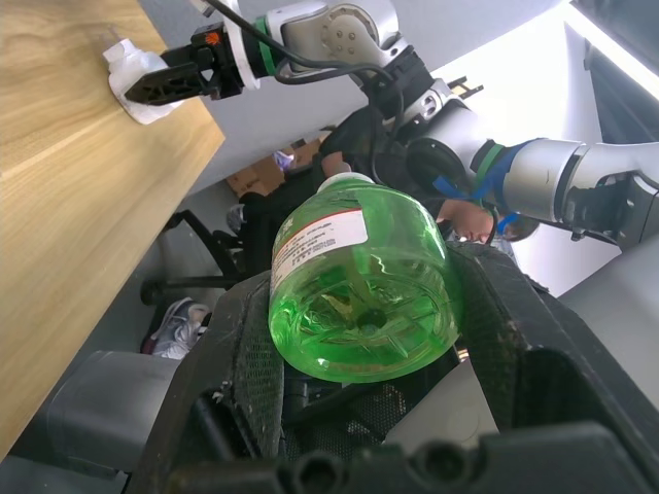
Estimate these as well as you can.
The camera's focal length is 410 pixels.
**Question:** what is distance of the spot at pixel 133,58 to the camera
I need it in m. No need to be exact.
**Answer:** The spot at pixel 133,58 sits about 0.33 metres away.

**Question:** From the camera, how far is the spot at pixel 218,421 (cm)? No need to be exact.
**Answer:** I'd say 6 centimetres.

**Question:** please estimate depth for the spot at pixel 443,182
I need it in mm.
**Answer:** Around 374 millimetres.

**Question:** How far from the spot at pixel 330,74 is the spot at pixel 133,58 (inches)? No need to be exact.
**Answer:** roughly 6 inches

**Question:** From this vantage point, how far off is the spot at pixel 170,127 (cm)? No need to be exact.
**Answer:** About 39 centimetres.

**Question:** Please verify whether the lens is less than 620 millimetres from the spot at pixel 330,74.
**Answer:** yes

